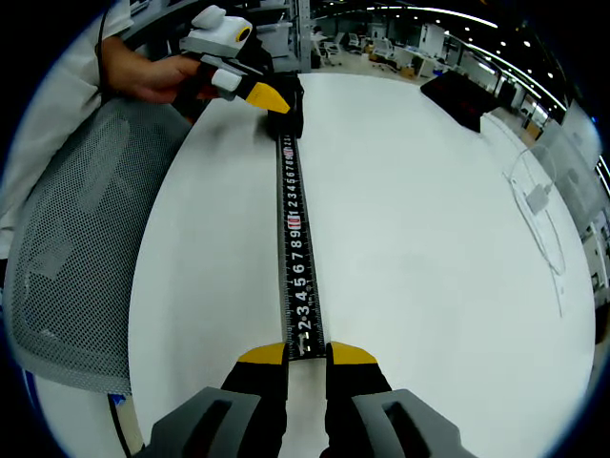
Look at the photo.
Estimate how far from the lens the point at (x=361, y=144) is.
Answer: about 23.1cm
Is the point at (x=445, y=136) nearer the camera than the point at (x=336, y=290) is? Write 1 for yes and 0 for no.
Answer: 0
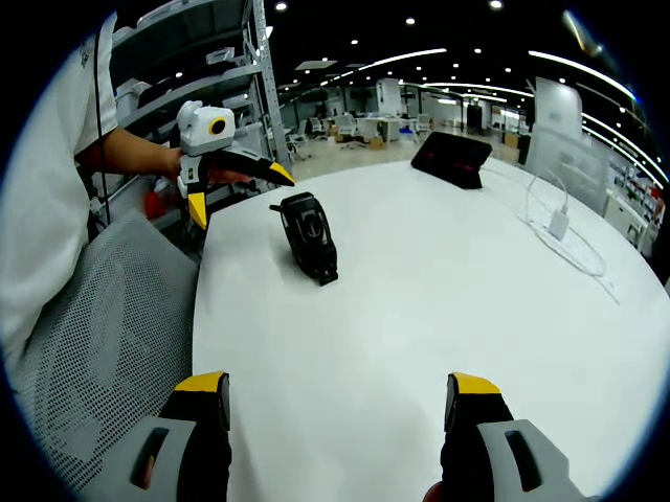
Estimate how far from the lens the point at (x=371, y=97) is.
Answer: about 457.0cm
Is the point at (x=358, y=314) nearer the camera than the point at (x=389, y=271) is? Write 1 for yes and 0 for no.
Answer: 1
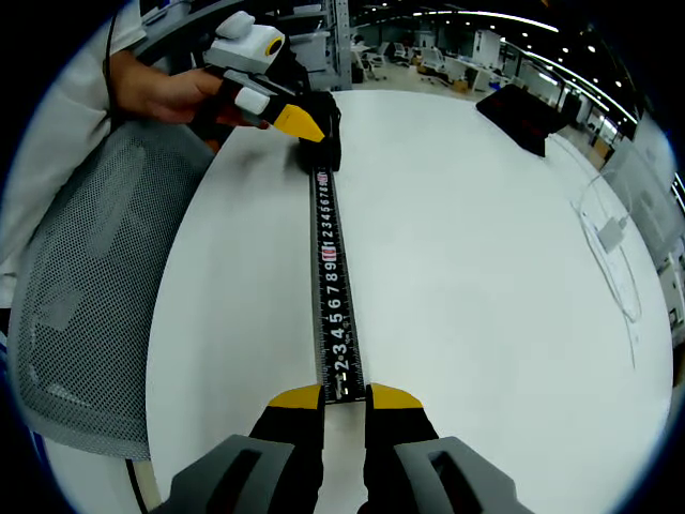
Estimate how far from the lens the point at (x=436, y=91) is.
Answer: about 221.7cm
Is the point at (x=313, y=79) nearer the camera than the point at (x=350, y=378) is? Write 1 for yes and 0 for no.
Answer: 0
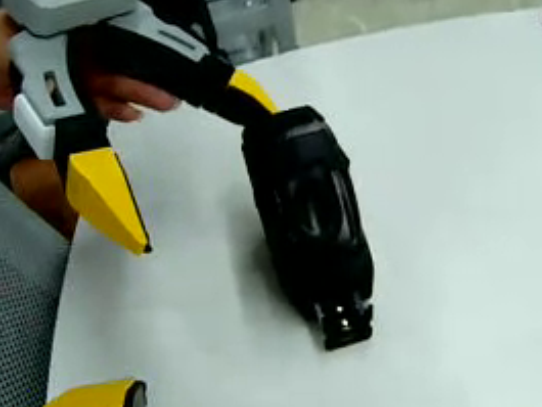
Estimate how far from the lens the point at (x=50, y=295) is.
Answer: about 28.7cm
Is the point at (x=273, y=360) nearer the camera than the point at (x=25, y=95) is? Write 1 for yes and 0 for no.
Answer: 0
